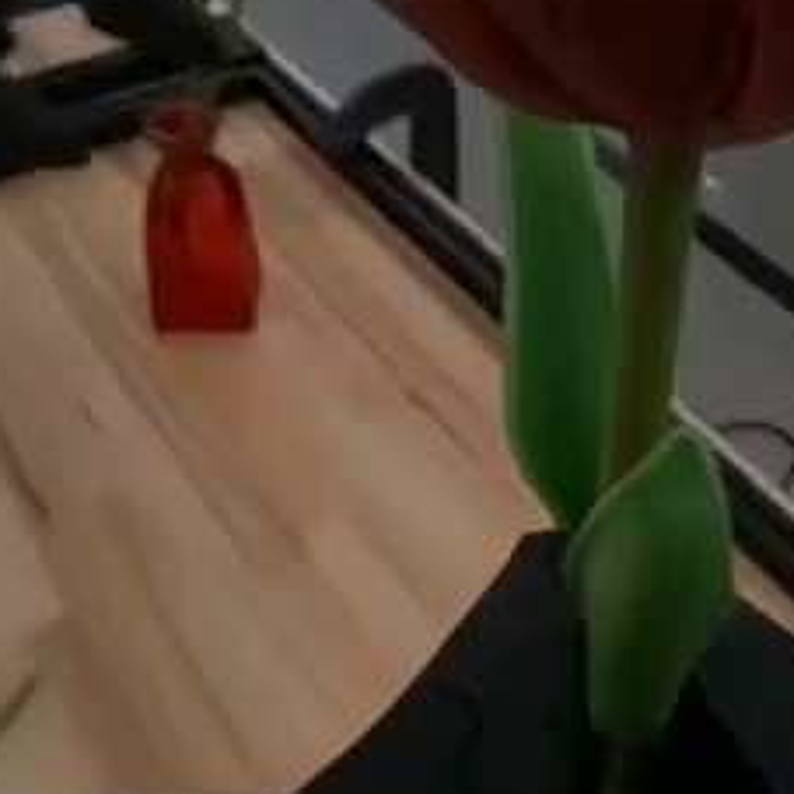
Question: If an object sitting exactly at the photo's centre swapped places with the red vase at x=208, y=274, which way would the red vase move, left or right?
(a) left
(b) right
Answer: b

Question: Turning the image 90 degrees clockwise, in which half would the red vase land, top or bottom?
(a) top
(b) bottom
Answer: a

